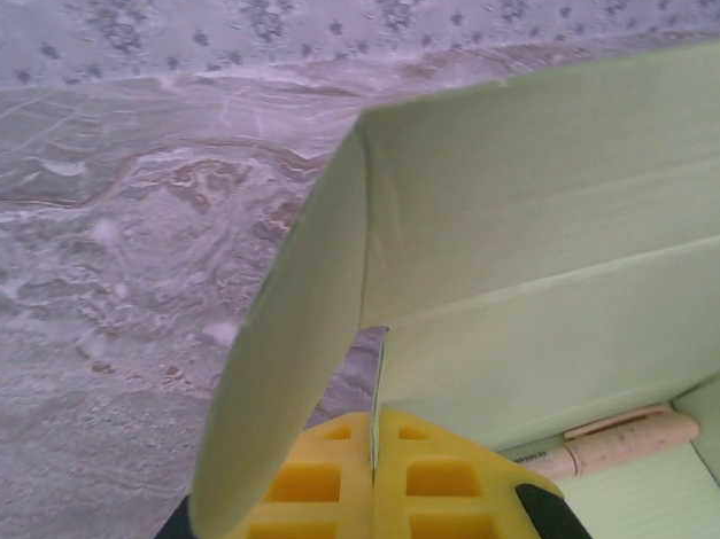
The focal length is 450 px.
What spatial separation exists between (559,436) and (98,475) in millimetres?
199

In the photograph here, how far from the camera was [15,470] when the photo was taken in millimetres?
190

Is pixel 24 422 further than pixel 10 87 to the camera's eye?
No

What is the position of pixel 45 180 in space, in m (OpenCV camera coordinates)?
(-0.204, -0.058, 0.292)

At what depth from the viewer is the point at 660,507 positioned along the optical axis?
0.189 metres

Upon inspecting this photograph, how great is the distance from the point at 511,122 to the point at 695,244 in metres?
0.071

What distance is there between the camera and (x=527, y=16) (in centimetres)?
43.3

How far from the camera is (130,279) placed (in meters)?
0.249

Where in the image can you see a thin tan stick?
(631,438)

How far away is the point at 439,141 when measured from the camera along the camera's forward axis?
0.059 m

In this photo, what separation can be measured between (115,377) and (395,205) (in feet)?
0.667

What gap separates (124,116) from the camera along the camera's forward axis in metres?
0.335

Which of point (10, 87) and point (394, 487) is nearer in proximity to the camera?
point (394, 487)

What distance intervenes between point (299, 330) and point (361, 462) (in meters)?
0.024

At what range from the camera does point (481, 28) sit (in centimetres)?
43.1

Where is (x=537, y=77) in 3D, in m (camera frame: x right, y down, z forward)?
(0.023, -0.025, 0.057)

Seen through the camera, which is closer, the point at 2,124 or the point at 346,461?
the point at 346,461

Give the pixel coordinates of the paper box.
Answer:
[544,223]

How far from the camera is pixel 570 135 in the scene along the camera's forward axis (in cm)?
6.5
